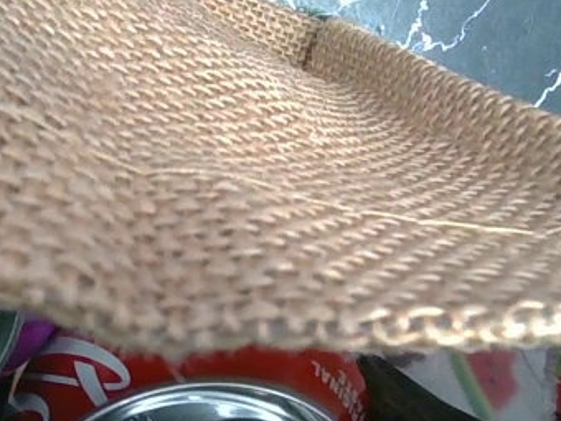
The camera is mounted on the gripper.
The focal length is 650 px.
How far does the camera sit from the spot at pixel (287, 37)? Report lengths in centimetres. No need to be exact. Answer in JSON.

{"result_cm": 18}

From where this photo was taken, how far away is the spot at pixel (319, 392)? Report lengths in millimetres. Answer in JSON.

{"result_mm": 92}

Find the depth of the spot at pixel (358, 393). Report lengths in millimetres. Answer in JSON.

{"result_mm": 101}

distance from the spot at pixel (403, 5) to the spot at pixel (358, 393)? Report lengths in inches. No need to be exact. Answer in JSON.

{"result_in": 5}

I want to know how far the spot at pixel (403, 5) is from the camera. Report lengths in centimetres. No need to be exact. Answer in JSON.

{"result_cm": 19}

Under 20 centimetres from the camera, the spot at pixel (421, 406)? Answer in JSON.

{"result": true}

